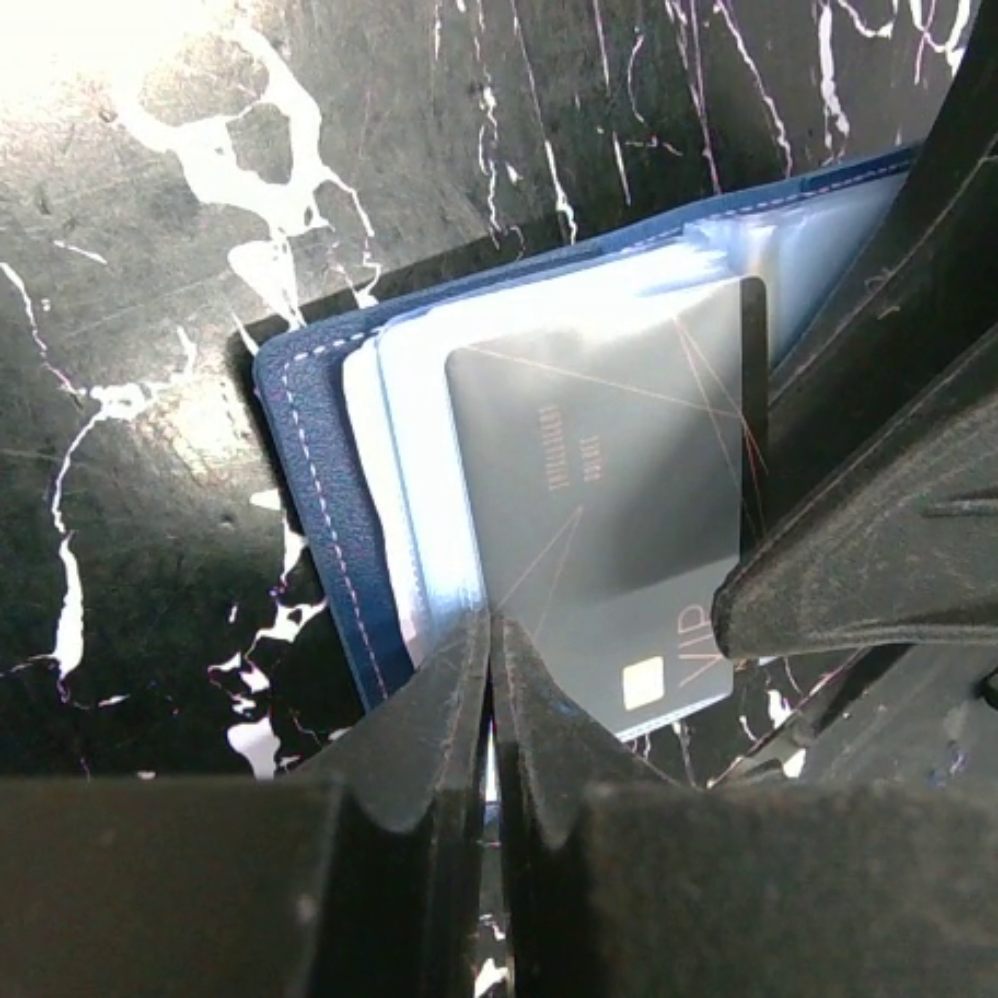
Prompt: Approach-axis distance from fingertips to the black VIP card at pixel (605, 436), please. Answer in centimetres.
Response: 2.1 cm.

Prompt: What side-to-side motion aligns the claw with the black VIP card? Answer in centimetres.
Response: 1.9 cm right.

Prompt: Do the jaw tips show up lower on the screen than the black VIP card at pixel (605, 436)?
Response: Yes.

